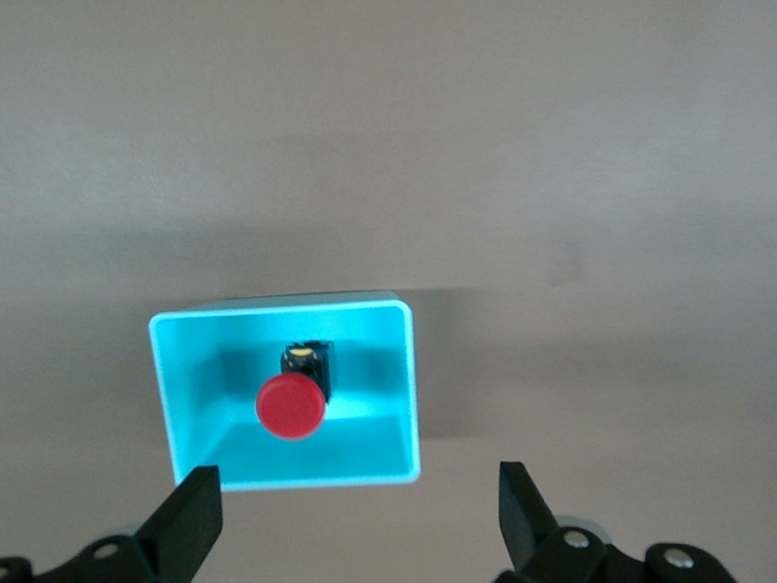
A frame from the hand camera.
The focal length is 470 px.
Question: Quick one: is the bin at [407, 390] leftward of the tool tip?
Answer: no

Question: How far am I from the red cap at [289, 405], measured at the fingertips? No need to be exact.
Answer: approx. 10 centimeters

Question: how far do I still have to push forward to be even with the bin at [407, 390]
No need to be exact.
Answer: approx. 11 centimeters

